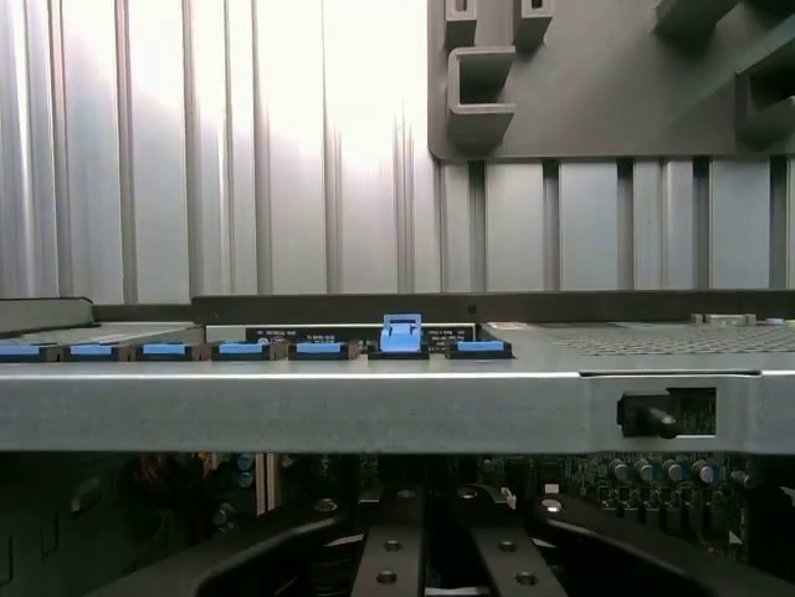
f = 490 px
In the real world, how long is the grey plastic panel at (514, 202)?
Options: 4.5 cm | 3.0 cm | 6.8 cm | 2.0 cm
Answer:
6.8 cm
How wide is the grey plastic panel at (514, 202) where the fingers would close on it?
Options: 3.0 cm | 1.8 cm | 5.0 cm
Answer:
3.0 cm
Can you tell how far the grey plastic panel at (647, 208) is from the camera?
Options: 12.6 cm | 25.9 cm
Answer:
25.9 cm
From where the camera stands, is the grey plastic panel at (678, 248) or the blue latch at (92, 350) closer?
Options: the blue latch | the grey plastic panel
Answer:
the blue latch
